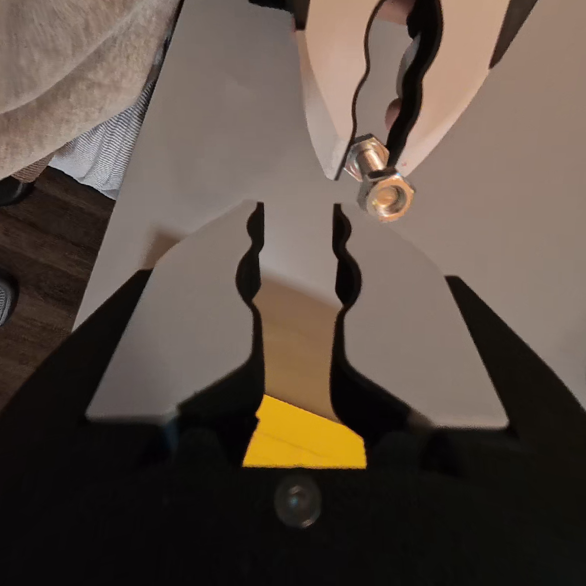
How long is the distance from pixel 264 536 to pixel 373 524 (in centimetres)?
1.3

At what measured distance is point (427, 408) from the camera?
70 millimetres

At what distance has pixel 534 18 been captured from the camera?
22.8 cm

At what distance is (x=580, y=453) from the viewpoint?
0.065 m

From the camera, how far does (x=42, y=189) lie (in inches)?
43.53

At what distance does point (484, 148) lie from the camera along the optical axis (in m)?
0.282

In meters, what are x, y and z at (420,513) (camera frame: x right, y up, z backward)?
(0.016, -0.027, -0.055)

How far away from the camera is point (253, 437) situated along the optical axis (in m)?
0.404

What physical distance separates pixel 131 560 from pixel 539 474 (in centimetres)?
5.6

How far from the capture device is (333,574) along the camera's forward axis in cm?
5.0

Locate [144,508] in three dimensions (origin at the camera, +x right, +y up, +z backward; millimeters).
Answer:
(-18, -26, -55)

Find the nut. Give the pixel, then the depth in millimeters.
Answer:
[364,152], 146 millimeters

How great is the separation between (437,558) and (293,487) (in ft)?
0.061

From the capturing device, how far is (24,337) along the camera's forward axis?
4.766ft
